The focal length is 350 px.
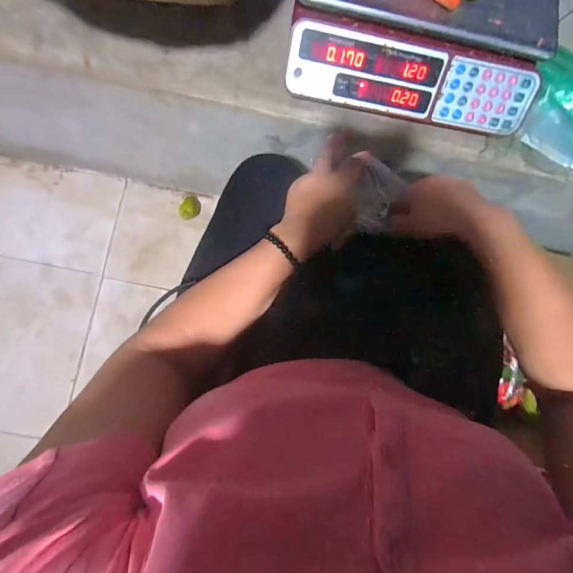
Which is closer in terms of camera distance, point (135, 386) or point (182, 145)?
point (135, 386)

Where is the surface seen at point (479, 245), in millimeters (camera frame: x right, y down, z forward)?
(198, -45, 355)

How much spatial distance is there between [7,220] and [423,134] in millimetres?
971

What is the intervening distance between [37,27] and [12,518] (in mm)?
564

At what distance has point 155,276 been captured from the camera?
0.924 metres

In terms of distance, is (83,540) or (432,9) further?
(432,9)

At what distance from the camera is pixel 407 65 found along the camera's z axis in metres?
0.437

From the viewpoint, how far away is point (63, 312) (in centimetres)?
89.8

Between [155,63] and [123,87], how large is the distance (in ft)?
0.219

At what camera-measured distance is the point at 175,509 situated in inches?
6.47

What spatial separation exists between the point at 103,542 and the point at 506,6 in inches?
24.99

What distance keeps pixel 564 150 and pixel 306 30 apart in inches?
17.68

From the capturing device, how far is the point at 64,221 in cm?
89.8

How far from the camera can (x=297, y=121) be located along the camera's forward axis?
1.612ft

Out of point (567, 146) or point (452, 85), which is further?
point (567, 146)

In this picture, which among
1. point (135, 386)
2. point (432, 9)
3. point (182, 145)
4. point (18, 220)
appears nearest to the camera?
point (135, 386)

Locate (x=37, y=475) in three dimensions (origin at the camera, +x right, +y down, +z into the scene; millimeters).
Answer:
(-124, 92, 189)

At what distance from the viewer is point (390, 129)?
0.511m

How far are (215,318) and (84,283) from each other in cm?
71.4

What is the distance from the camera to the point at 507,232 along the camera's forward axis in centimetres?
33.4

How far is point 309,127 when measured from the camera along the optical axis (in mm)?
510

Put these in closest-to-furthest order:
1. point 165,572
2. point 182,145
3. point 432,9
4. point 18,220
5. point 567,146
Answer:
point 165,572 < point 432,9 < point 567,146 < point 182,145 < point 18,220

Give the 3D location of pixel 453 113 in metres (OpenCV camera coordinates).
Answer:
(0.236, -0.247, 0.472)
